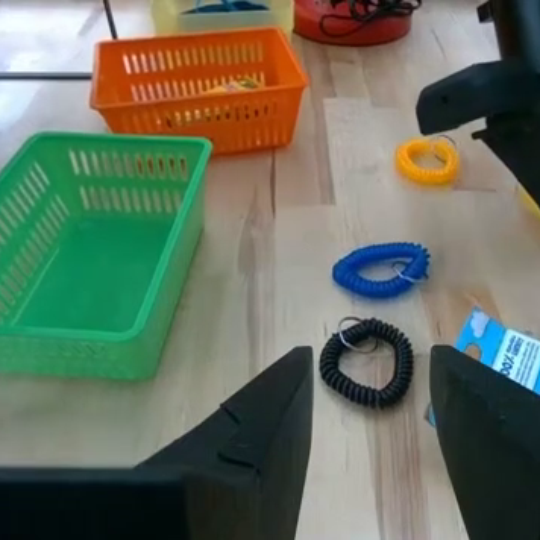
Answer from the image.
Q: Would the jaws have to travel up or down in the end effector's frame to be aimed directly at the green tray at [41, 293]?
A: Down.
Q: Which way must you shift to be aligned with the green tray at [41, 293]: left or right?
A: Left.
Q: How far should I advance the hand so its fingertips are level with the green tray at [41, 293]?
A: 6.6 in.
